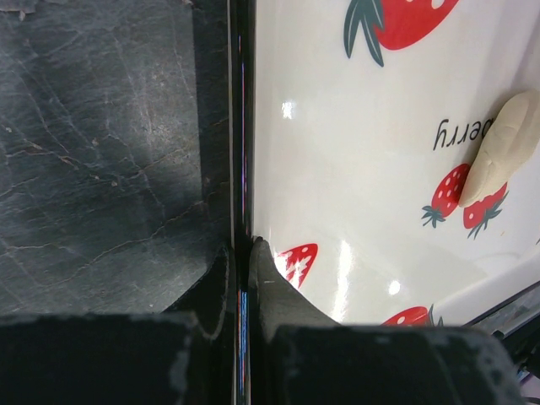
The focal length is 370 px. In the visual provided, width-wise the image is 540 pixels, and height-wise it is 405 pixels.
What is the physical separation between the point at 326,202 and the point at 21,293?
0.12 metres

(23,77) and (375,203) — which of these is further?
(375,203)

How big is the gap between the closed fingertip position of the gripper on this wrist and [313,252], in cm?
4.4

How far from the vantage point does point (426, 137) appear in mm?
190

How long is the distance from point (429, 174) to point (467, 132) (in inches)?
1.27

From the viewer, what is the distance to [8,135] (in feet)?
0.31

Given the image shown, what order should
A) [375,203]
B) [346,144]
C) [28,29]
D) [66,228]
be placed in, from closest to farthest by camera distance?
[28,29] → [66,228] → [346,144] → [375,203]

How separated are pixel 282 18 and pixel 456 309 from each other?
0.28 m

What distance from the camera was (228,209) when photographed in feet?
0.47

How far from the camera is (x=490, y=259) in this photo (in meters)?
0.30

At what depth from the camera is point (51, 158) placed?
10.3cm

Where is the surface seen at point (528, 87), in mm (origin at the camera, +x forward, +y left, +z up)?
(224, -153, 68)

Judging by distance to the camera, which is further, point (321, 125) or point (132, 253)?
point (321, 125)

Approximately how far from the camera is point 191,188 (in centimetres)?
13.2

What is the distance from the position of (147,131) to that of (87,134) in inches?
0.71

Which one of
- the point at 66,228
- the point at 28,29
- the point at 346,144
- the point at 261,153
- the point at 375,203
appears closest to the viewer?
the point at 28,29

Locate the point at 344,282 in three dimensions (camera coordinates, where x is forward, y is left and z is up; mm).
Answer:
(204, -41, -44)

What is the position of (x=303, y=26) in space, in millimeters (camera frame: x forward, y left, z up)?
(127, -11, 61)

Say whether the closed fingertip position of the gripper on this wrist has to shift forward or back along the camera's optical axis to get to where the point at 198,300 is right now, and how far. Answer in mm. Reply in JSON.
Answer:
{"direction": "back", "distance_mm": 61}

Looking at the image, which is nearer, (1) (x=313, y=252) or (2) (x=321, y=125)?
(2) (x=321, y=125)

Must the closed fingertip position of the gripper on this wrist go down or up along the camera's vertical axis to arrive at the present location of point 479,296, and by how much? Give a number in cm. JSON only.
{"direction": "down", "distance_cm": 6.2}

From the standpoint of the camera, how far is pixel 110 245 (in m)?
0.12

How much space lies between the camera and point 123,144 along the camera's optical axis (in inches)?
4.43

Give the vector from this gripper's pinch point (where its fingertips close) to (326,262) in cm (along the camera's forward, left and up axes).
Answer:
(4.0, -4.0, -1.2)

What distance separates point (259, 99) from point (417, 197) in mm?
121

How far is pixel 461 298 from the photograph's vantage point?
11.87 inches

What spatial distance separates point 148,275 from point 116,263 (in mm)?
14
